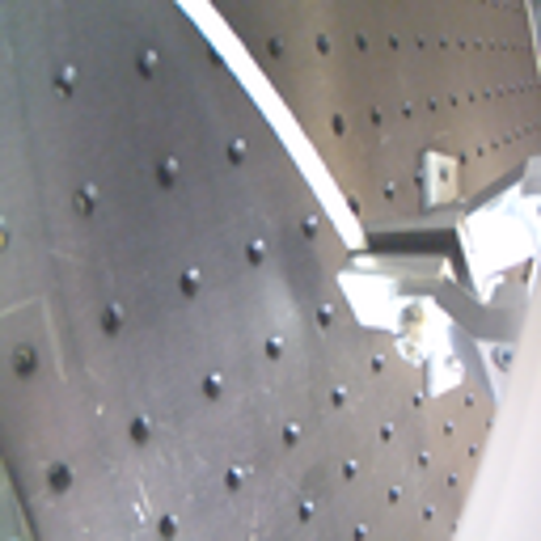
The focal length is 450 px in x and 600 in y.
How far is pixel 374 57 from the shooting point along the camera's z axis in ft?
0.581

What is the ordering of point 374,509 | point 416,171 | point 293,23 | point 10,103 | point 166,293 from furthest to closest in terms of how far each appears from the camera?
point 416,171, point 374,509, point 293,23, point 166,293, point 10,103

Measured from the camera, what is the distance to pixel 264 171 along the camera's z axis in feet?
0.462

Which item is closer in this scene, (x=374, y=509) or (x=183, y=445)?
(x=183, y=445)

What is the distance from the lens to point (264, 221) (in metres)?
0.140

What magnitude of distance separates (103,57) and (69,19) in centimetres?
1.2

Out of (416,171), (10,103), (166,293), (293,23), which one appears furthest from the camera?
(416,171)

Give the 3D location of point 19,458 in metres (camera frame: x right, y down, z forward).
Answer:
(-0.061, 0.034, 0.096)

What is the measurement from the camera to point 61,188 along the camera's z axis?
0.342 feet

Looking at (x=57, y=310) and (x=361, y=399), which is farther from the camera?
(x=361, y=399)

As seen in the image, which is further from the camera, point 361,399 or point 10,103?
point 361,399

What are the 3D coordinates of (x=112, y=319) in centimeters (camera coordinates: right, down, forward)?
(-4.0, 0.9, 11.2)

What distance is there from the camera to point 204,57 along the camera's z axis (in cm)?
12.9

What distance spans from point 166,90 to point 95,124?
2.3 centimetres

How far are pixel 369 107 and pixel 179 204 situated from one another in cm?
9.0

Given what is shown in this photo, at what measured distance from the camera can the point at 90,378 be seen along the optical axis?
0.108m

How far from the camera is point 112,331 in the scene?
0.112 m

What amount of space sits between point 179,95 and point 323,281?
0.068 m

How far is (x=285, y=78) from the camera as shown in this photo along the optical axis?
0.483 ft

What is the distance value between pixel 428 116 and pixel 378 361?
9.4 cm

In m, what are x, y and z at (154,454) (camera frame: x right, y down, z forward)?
(-0.031, 0.037, 0.117)

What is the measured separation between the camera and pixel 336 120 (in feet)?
0.532
